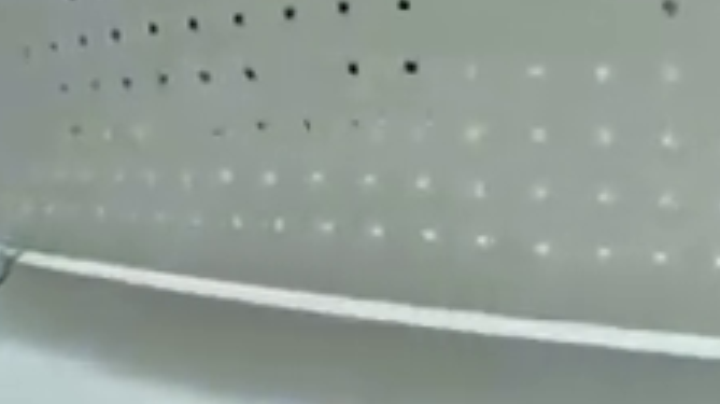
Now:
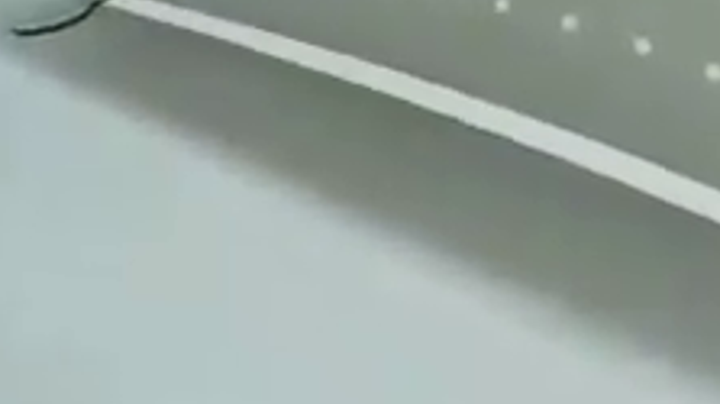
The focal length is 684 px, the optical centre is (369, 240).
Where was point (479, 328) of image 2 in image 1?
out of view
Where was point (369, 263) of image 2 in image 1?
out of view
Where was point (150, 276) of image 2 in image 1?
out of view
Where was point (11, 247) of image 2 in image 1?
out of view
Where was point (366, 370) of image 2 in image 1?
out of view
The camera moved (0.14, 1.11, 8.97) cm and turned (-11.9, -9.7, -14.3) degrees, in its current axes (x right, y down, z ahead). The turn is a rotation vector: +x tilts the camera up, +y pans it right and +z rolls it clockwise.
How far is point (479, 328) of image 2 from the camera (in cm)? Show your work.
Match in image 1: out of view, so can't triangulate
Estimated depth ≈ 17.2 cm
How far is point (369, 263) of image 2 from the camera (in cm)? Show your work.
Match in image 1: out of view, so can't triangulate
Estimated depth ≈ 19.3 cm
